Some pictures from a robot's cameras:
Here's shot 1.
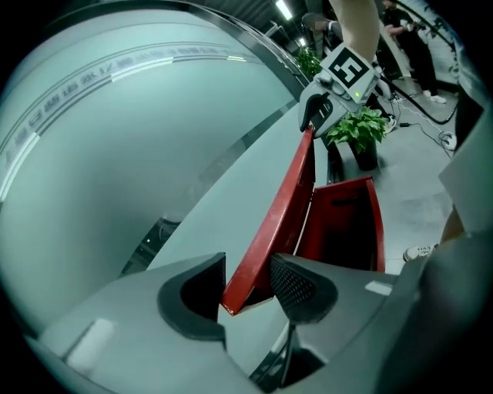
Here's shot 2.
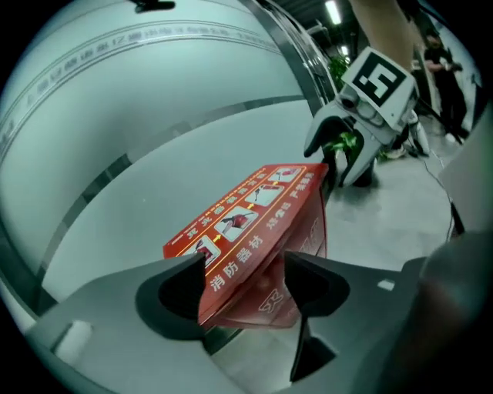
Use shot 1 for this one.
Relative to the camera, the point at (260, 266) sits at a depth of 7.9 cm.
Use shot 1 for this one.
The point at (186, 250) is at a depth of 21.6 cm.
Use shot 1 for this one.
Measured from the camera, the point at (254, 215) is 34.5 cm away.
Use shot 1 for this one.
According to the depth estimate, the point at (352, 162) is 92.4 cm from the camera.
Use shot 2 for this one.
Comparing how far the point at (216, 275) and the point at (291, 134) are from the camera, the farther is the point at (291, 134).
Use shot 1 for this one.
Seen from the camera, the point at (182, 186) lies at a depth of 23.0 cm.
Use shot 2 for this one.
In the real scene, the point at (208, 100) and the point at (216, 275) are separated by 50.9 cm, point to point.
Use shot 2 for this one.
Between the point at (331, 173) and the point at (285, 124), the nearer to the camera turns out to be the point at (285, 124).
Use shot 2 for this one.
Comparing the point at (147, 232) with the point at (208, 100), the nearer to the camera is the point at (147, 232).
